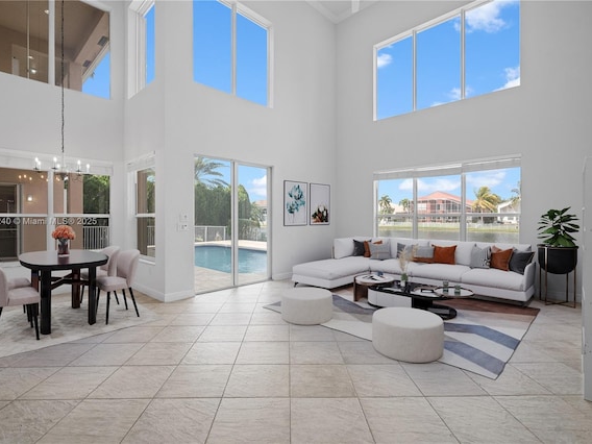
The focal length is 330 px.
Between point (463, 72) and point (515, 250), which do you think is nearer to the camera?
point (515, 250)

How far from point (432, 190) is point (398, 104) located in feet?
6.57

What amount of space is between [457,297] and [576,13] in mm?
4705

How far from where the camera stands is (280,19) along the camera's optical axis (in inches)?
264

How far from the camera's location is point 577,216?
4.88 metres

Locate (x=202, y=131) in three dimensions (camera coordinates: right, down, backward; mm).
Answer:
(-1546, -1493, -5458)

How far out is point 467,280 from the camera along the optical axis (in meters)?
4.93

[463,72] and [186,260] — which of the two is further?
[463,72]

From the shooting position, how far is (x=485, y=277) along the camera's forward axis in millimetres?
4796

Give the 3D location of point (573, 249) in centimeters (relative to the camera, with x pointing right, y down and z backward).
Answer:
(383, 38, -452)

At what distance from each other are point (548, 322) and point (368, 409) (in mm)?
3132

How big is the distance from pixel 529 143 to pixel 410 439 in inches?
208

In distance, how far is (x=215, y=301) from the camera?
502 centimetres

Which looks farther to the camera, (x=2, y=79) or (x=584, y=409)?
(x=2, y=79)

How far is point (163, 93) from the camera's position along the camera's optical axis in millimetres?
4972

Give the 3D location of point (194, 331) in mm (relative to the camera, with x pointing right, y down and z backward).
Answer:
(-1150, 1246, -3728)

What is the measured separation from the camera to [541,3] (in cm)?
519

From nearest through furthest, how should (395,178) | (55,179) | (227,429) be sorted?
(227,429), (55,179), (395,178)

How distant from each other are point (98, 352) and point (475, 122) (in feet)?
21.5

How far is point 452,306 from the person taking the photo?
4.74 m

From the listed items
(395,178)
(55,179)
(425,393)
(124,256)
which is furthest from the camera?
(395,178)

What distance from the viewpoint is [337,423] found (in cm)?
207

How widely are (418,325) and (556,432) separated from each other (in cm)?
111
